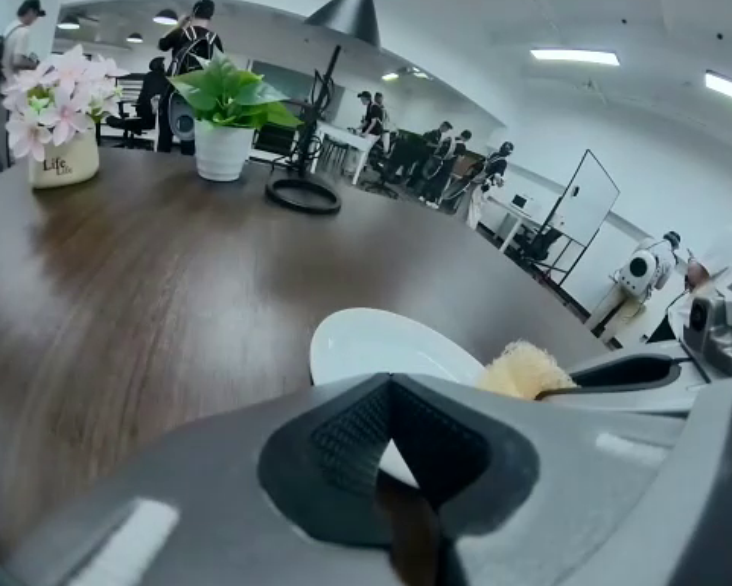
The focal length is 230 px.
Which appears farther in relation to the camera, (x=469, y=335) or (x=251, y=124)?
(x=251, y=124)

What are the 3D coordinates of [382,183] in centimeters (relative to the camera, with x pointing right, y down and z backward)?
(25.2, -175.9, -342.5)

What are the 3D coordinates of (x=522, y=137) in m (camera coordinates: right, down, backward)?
(2.831, -2.768, -3.039)

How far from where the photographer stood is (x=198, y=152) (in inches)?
11.65

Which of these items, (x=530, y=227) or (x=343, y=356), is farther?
(x=530, y=227)

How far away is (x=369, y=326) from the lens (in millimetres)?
187

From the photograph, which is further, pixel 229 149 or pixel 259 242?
pixel 229 149

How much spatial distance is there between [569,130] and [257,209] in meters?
4.592

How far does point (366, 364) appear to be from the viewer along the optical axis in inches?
6.36

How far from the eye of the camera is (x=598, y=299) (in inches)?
90.78

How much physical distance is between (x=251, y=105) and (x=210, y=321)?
335 mm

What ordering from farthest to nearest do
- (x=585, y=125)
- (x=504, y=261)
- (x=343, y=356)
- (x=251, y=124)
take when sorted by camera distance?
(x=585, y=125) > (x=504, y=261) > (x=251, y=124) > (x=343, y=356)

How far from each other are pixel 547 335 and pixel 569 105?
4.662 m

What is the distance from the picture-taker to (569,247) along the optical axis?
2596 millimetres

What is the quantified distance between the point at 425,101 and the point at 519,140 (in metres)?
1.938

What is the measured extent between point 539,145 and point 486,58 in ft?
5.765

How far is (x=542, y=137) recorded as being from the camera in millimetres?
2719

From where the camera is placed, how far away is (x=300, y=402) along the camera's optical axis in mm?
83

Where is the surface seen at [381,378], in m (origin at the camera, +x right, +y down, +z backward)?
(0.007, 0.040, -0.106)

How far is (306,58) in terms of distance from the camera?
2603 millimetres

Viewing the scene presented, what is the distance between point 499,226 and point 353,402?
4.294 metres

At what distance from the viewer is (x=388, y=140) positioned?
10.468ft

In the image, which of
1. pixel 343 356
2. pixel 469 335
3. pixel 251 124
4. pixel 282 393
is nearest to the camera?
pixel 282 393
